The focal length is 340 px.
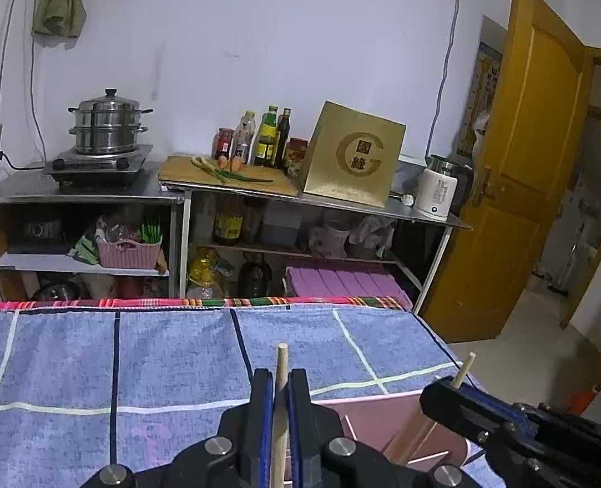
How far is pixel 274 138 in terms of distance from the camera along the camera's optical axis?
1.397 m

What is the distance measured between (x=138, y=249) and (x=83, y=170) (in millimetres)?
319

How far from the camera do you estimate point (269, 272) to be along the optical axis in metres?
1.585

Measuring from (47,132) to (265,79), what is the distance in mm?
981

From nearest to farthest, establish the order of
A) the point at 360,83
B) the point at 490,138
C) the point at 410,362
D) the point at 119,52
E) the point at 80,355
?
the point at 80,355, the point at 410,362, the point at 119,52, the point at 490,138, the point at 360,83

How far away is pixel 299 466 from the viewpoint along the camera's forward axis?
6.8 cm

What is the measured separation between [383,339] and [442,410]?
0.385 metres

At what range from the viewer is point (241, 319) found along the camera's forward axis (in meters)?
0.454

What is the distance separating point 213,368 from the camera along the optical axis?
0.379m

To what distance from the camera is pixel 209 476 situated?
0.063 metres

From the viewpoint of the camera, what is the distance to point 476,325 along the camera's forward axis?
5.844 ft

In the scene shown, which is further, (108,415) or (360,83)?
(360,83)

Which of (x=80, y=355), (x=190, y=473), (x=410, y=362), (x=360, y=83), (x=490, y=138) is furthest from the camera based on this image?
(x=360, y=83)

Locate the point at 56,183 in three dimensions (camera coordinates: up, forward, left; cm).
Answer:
(23.2, 91.7, 80.4)

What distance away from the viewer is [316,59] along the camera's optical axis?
53.05 inches

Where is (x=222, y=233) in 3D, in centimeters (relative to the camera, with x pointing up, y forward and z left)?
(4.6, 141.2, 32.5)

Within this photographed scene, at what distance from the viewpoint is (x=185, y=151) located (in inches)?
54.01

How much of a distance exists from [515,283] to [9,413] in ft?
7.308

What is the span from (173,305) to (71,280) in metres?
1.021

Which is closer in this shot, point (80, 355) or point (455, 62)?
point (80, 355)

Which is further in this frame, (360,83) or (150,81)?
(360,83)

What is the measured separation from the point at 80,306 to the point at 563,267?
14.440 ft

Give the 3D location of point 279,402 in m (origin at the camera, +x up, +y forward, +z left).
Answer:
(-0.053, 0.107, 0.007)
